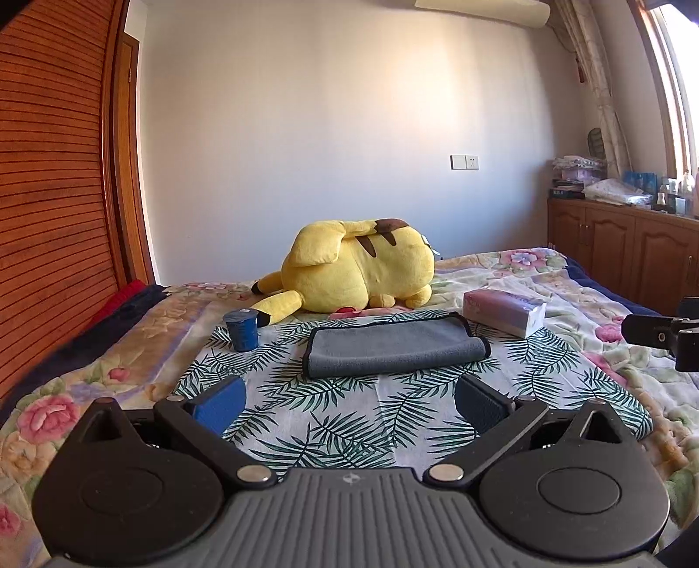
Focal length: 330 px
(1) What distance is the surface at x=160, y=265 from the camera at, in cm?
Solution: 176.9 centimeters.
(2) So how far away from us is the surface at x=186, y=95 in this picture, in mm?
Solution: 1427 millimeters.
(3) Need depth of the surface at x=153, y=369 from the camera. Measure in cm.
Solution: 51.9 centimeters.
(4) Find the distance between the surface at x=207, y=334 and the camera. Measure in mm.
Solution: 681 millimeters.
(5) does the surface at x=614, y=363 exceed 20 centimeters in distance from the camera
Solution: Yes.
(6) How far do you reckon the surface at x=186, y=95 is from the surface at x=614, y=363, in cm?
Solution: 219.0 centimeters.
